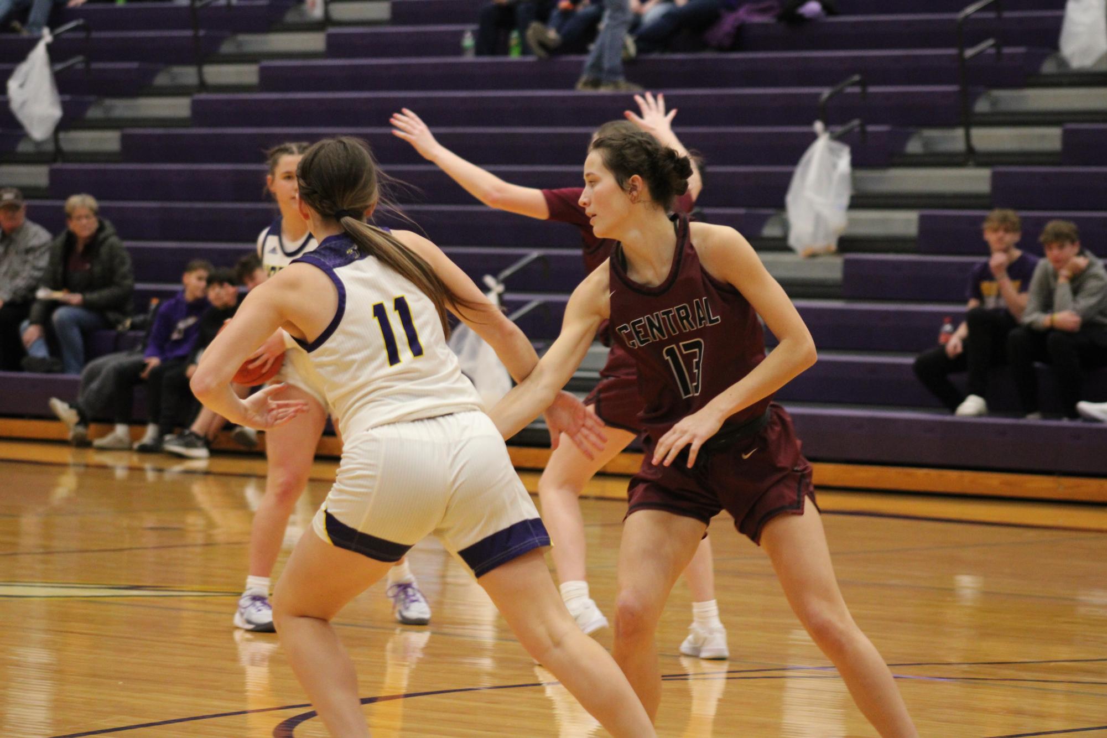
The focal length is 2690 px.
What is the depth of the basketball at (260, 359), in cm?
646.4
